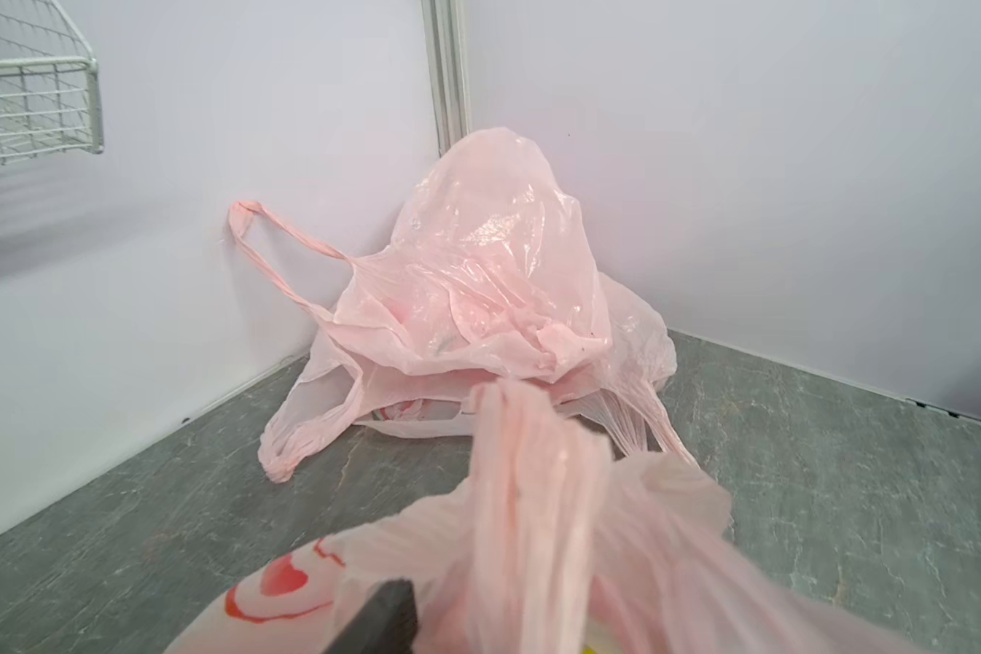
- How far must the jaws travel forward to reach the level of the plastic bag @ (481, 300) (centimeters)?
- 42.3 centimeters.
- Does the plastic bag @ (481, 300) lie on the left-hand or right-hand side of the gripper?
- Left.
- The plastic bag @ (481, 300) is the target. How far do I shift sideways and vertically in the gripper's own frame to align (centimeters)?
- Left: 8.2 centimeters / down: 12.5 centimeters.
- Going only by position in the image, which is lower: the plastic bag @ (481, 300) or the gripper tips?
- The gripper tips.
